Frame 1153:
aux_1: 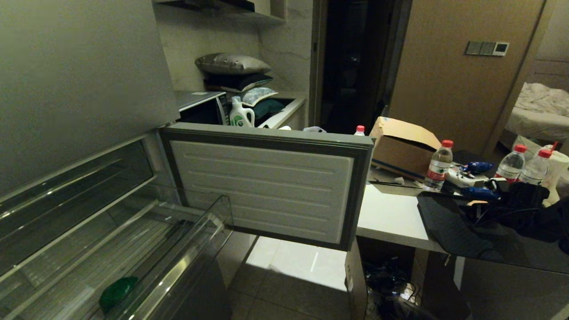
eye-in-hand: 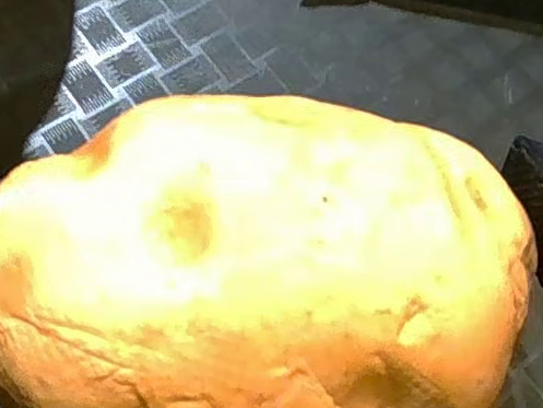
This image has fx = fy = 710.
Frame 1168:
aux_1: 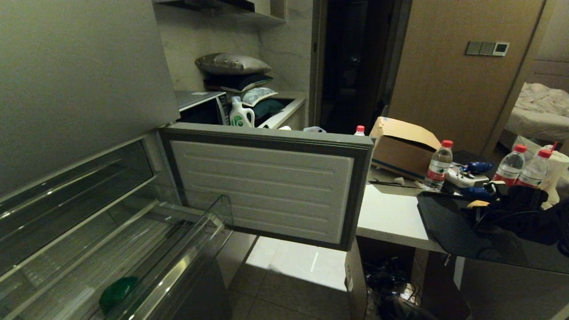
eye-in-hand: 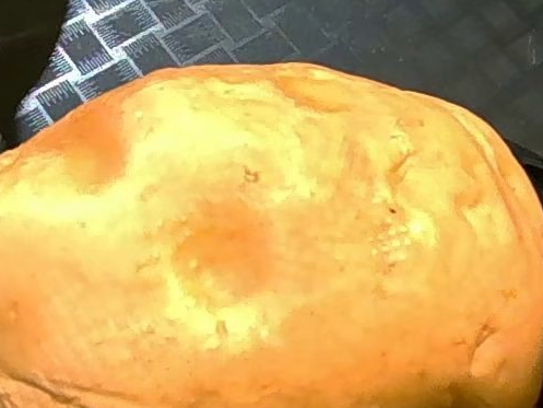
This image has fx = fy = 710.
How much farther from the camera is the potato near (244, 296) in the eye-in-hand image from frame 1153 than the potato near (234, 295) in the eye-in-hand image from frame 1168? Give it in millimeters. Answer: 23 mm
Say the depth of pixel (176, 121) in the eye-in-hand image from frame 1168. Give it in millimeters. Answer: 70 mm
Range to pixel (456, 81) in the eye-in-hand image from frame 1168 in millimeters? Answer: 160 mm
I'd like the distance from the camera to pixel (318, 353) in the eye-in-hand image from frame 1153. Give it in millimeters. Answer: 88 mm
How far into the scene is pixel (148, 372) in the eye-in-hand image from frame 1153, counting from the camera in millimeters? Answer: 84 mm
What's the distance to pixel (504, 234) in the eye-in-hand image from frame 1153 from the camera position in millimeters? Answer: 95 mm
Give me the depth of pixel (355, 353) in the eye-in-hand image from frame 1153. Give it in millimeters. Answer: 89 mm
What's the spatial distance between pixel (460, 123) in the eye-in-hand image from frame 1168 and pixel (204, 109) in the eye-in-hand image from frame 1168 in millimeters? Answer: 31 mm
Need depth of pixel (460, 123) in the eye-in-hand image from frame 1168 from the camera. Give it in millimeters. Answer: 85 mm
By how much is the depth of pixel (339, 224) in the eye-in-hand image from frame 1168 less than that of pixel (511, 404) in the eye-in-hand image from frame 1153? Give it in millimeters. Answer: 80 mm
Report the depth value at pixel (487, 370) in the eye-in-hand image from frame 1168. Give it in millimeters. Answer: 73 mm
